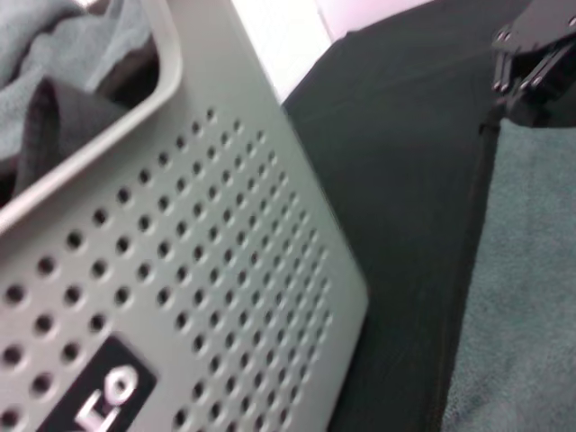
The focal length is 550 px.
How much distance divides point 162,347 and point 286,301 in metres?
0.06

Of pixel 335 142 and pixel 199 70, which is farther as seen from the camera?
pixel 335 142

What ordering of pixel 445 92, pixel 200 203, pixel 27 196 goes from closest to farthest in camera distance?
pixel 27 196 < pixel 200 203 < pixel 445 92

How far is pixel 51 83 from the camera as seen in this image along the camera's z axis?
0.477 ft

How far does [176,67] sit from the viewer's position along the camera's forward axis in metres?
0.16

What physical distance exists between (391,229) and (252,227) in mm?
145

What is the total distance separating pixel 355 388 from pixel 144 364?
0.12 metres

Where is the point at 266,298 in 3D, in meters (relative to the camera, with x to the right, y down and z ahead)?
(-0.005, 0.028, 0.192)

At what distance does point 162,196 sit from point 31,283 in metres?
0.04

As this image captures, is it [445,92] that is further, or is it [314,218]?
[445,92]

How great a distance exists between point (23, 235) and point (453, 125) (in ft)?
1.06

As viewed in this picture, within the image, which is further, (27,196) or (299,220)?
(299,220)

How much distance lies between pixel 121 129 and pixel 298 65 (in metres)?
0.61

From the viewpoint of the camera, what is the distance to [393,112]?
17.77 inches

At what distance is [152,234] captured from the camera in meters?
0.15

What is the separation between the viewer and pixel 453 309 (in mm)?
247

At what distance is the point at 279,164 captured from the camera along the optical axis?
0.676 feet

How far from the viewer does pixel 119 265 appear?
0.14m

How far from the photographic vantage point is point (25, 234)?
0.12 m

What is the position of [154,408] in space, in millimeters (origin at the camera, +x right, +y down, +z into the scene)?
(-35, 52, 150)

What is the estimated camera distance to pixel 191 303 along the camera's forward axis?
164 millimetres

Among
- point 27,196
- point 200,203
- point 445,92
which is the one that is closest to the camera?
point 27,196

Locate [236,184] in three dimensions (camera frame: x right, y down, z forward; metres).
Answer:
(-0.015, -0.012, 0.184)
